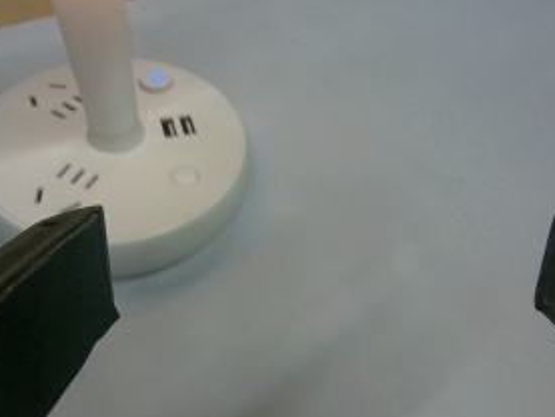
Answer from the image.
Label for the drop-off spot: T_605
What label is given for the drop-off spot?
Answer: T_605
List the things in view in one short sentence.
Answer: There is a round white power strip with a stem, sockets, USB ports and buttons, a pale surface and two dark gripper jaws.
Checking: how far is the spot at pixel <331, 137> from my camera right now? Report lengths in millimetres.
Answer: ~257 millimeters
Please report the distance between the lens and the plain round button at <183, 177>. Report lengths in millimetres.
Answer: ~185 millimeters
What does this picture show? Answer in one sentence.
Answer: A round white power strip with an upright stem sits on a pale blue-grey surface, with dark gripper jaws at the edges of the view.
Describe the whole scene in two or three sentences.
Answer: A round white base with power sockets, two USB ports and two round buttons, one lit blue, rests on a plain pale blue-grey surface. A white stem rises from the middle of the base. Dark gripper jaws show at the left and right edges, and most of the surface on the right is empty.
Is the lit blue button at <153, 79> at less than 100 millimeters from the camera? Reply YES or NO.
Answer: NO
